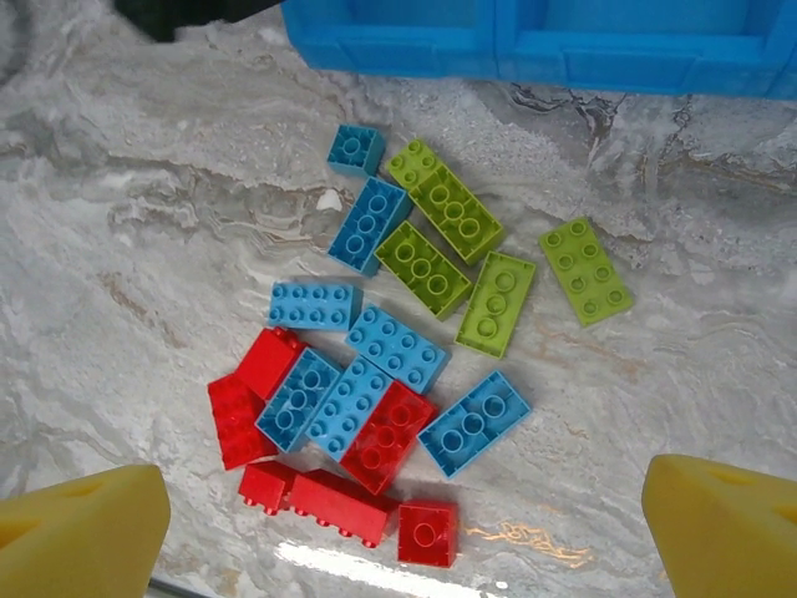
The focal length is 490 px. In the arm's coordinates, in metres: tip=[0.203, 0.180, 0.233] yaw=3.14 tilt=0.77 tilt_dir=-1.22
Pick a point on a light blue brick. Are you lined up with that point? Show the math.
Light blue brick: at (491, 410)
Going straight down, the gripper lands at: (521, 447)
Offset right in the picture ≈ -0.014 m
Offset up in the picture ≈ 0.022 m
Picture right, in the arm's axes = (cos(yaw), sin(yaw)) = (cos(3.14), sin(3.14)) = (-1.000, 0.002)
Picture up, in the arm's axes = (-sin(yaw), cos(yaw)) = (-0.002, -1.000)
Move = offset right * picture right + offset up * picture up = -0.014 * (-1.000, 0.002) + 0.022 * (-0.002, -1.000) = (0.014, -0.022) m
Target = tip + move = (0.203, 0.180) + (0.014, -0.022) = (0.217, 0.158) m
Distance to move = sqrt(0.014^2 + (-0.022)^2) = 0.026 m
Lined up (within 0.02 m)? 0.026 >= 0.02, so no
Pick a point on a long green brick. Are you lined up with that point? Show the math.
Long green brick: at (504, 277)
Going straight down, the gripper lands at: (521, 447)
Offset right in the picture ≈ 0.000 m
Offset up in the picture ≈ 0.106 m
Picture right, in the arm's axes = (cos(yaw), sin(yaw)) = (cos(3.14), sin(3.14)) = (-1.000, 0.002)
Picture up, in the arm's axes = (-sin(yaw), cos(yaw)) = (-0.002, -1.000)
Move = offset right * picture right + offset up * picture up = 0.000 * (-1.000, 0.002) + 0.106 * (-0.002, -1.000) = (0.000, -0.106) m
Target = tip + move = (0.203, 0.180) + (0.000, -0.106) = (0.203, 0.074) m
Distance to move = sqrt(0.000^2 + (-0.106)^2) = 0.106 m
Lined up (within 0.02 m)? 0.106 >= 0.02, so no
